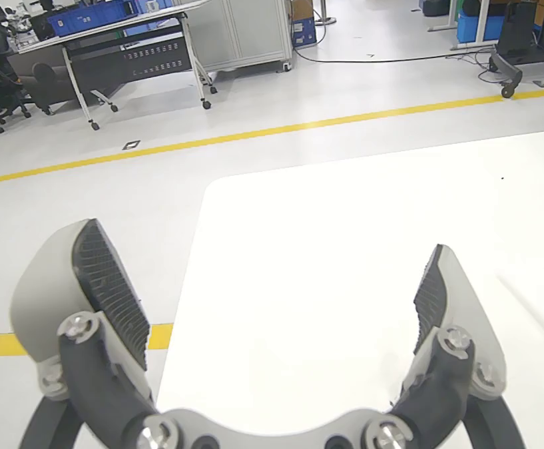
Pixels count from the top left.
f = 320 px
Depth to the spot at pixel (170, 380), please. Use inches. 11.7 inches.
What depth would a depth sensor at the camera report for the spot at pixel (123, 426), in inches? 2.5 inches.
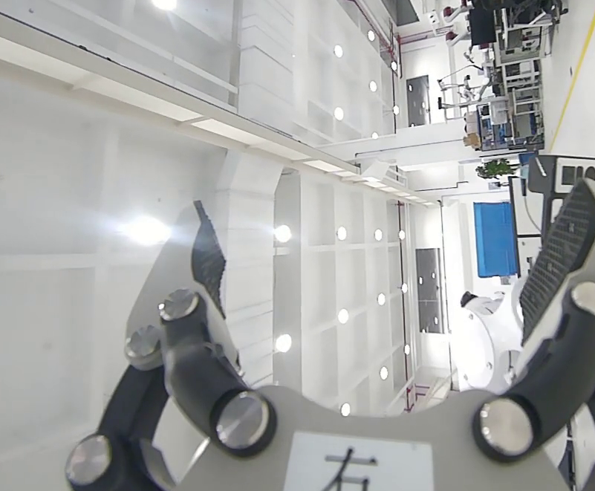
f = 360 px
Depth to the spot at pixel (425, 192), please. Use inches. 243.0 inches.
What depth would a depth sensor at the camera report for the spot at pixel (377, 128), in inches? 235.0 inches.
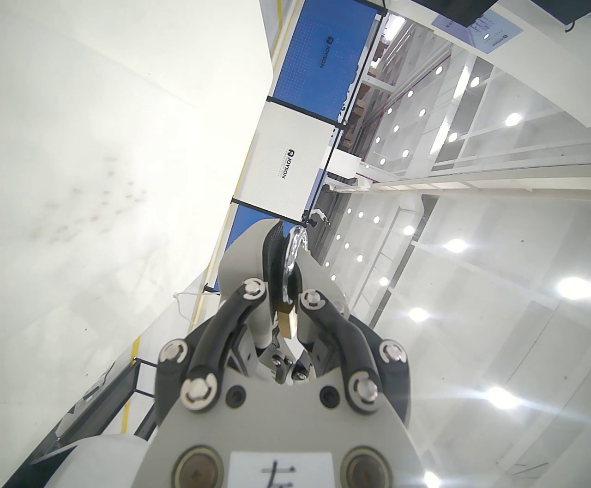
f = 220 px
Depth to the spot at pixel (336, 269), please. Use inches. 284.5 inches.
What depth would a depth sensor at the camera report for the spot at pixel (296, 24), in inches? 92.0 inches.
